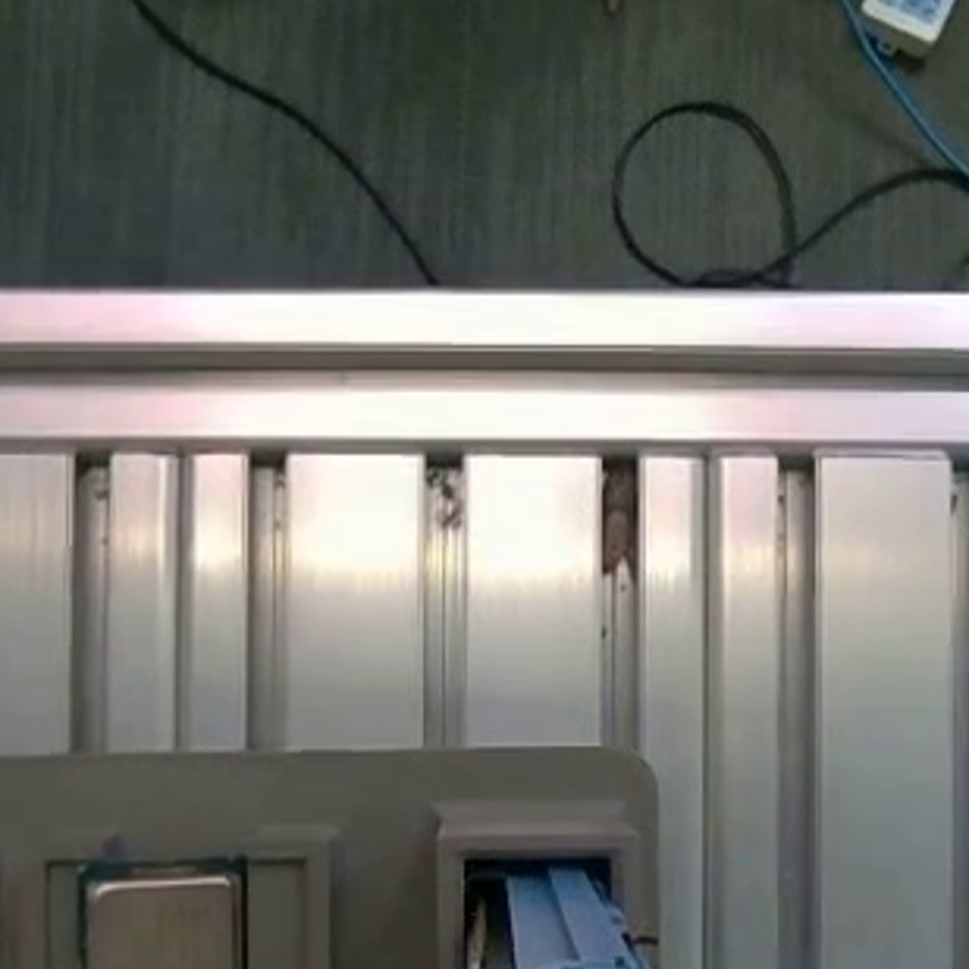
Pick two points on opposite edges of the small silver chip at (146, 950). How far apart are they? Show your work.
Physical size ≈ 3.2 cm
Edge pixels: (86, 952), (239, 947)
Apparent size = sqrt((239 - 86)^2 + (952 - 947)^2) = 153 px
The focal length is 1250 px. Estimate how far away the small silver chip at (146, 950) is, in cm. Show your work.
Distance from the camera = focal length * physical size / apparent size = 1250 * 3.2 / 153 = 26.1 cm
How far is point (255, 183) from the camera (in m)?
1.14
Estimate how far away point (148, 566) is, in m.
0.28
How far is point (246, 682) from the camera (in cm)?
28.3
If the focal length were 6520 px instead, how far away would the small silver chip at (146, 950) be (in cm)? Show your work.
Distance from the camera = focal length * physical size / apparent size = 6520 * 3.2 / 153 = 136.4 cm
